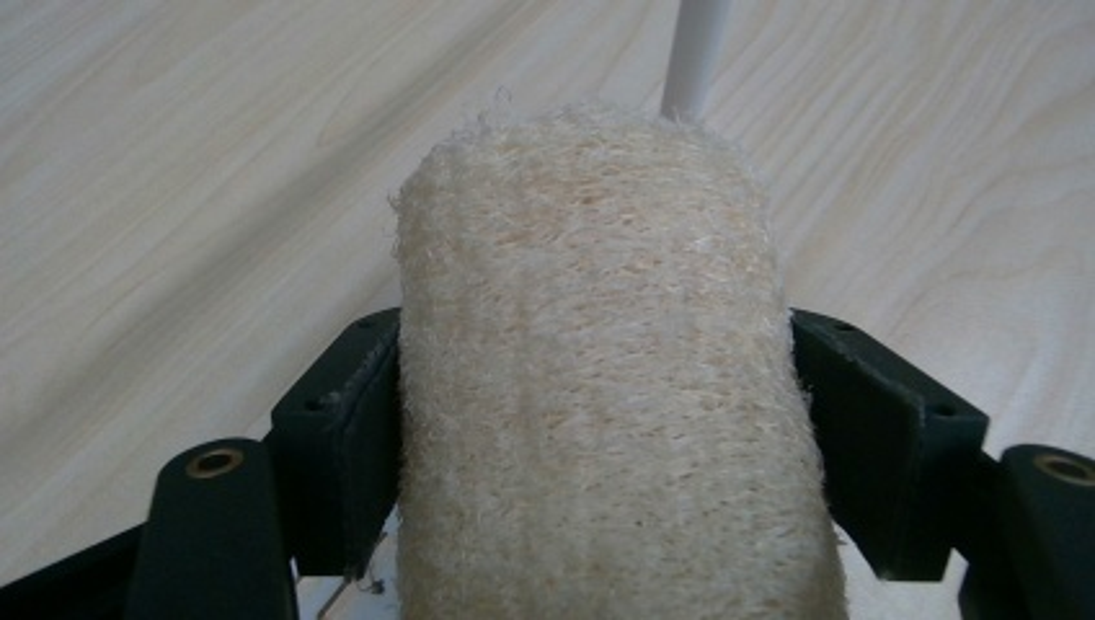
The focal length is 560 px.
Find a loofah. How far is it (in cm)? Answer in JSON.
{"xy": [610, 497], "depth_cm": 5.1}
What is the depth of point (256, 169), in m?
0.167
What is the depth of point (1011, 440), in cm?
13.0
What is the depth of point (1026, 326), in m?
0.141
